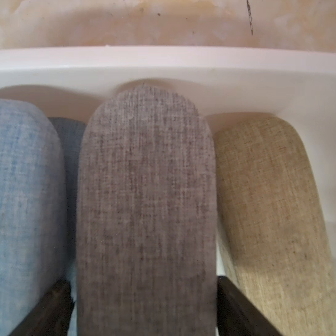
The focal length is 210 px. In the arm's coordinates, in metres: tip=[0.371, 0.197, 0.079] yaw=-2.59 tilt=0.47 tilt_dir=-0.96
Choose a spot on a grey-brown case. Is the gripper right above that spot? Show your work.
Grey-brown case: at (146, 220)
Where the gripper would land: (139, 297)
Gap right in the image ≈ 0.003 m
Gap up in the image ≈ 0.036 m
Image right, in the arm's axes = (cos(yaw), sin(yaw)) = (cos(-2.59), sin(-2.59)) = (-0.852, -0.524)
Image up, in the arm's axes = (-sin(yaw), cos(yaw)) = (0.524, -0.852)
Move = gap right × image right + gap up × image up = 0.003 × (-0.852, -0.524) + 0.036 × (0.524, -0.852) = (0.016, -0.032) m
New position = tip + move = (0.371, 0.197) + (0.016, -0.032) = (0.387, 0.165) m
Length of the move = √(0.016² + (-0.032)²) = 0.036 m
Lined up (within 0.02 m)? 0.036 ≥ 0.02, so no
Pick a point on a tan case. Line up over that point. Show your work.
Tan case: at (274, 220)
Where the gripper would land: (139, 297)
Gap right in the image ≈ 0.078 m
Gap up in the image ≈ 0.029 m
Image right, in the arm's axes = (cos(yaw), sin(yaw)) = (cos(-2.59), sin(-2.59)) = (-0.852, -0.524)
Image up, in the arm's axes = (-sin(yaw), cos(yaw)) = (0.524, -0.852)
Move = gap right × image right + gap up × image up = 0.078 × (-0.852, -0.524) + 0.029 × (0.524, -0.852) = (-0.051, -0.066) m
New position = tip + move = (0.371, 0.197) + (-0.051, -0.066) = (0.320, 0.131) m
Length of the move = √((-0.051)² + (-0.066)²) = 0.083 m
Lined up already (within 0.02 m)? 0.083 ≥ 0.02, so no
